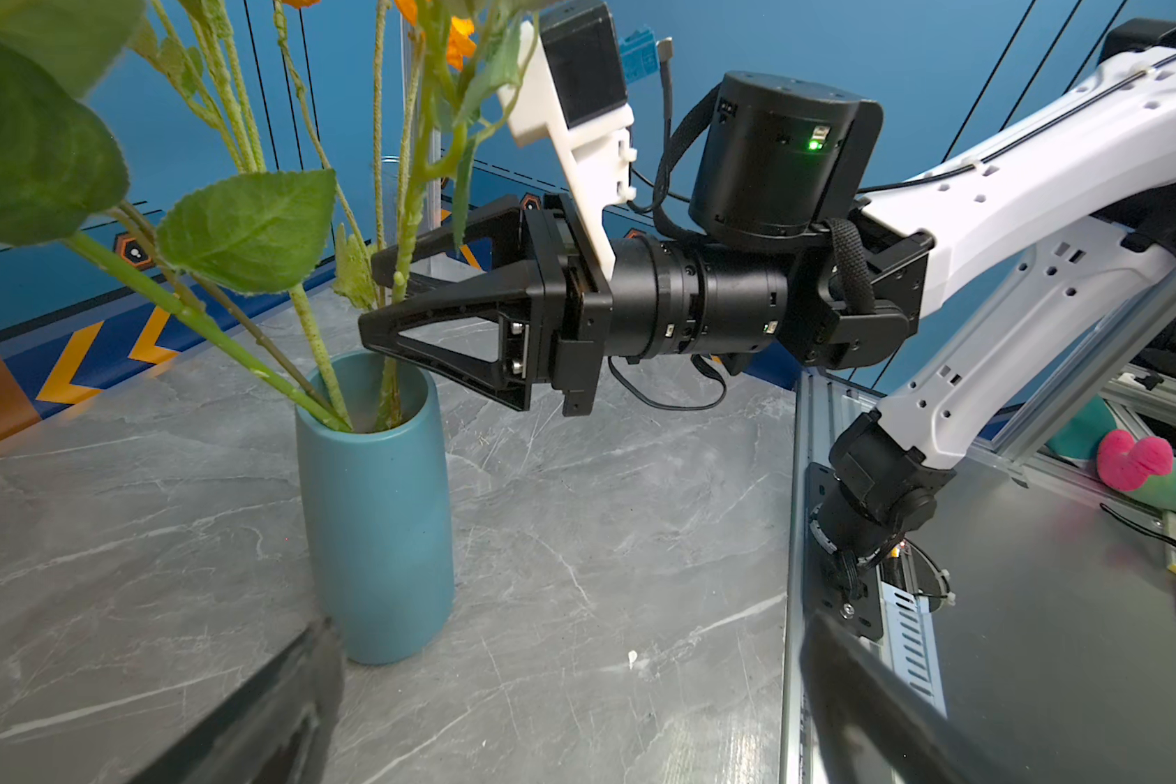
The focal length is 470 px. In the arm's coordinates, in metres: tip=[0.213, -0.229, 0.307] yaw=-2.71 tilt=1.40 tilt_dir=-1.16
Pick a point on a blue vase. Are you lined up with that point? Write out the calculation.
Blue vase: at (375, 477)
Going straight down, the gripper lands: below the picture
Gap right in the picture: about -0.087 m
Gap up in the picture: about 0.123 m
Picture right, in the arm's axes = (cos(yaw), sin(yaw)) = (cos(-2.71), sin(-2.71)) = (-0.908, -0.418)
Picture up, in the arm's axes = (-sin(yaw), cos(yaw)) = (0.418, -0.908)
Move = gap right * picture right + gap up * picture up = -0.087 * (-0.908, -0.418) + 0.123 * (0.418, -0.908) = (0.130, -0.075) m
Goal = tip + move = (0.213, -0.229) + (0.130, -0.075) = (0.343, -0.304) m
Distance to move = sqrt(0.130^2 + (-0.075)^2) = 0.150 m
Lined up (within 0.02 m)? 0.150 >= 0.02, so no
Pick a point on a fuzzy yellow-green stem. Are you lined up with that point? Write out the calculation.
Fuzzy yellow-green stem: at (82, 245)
Going straight down, the gripper lands: below the picture
Gap right in the picture: about -0.132 m
Gap up in the picture: about 0.071 m
Picture right, in the arm's axes = (cos(yaw), sin(yaw)) = (cos(-2.71), sin(-2.71)) = (-0.908, -0.418)
Picture up, in the arm's axes = (-sin(yaw), cos(yaw)) = (0.418, -0.908)
Move = gap right * picture right + gap up * picture up = -0.132 * (-0.908, -0.418) + 0.071 * (0.418, -0.908) = (0.150, -0.009) m
Goal = tip + move = (0.213, -0.229) + (0.150, -0.009) = (0.363, -0.238) m
Distance to move = sqrt(0.150^2 + (-0.009)^2) = 0.150 m
Lined up (within 0.02 m)? 0.150 >= 0.02, so no
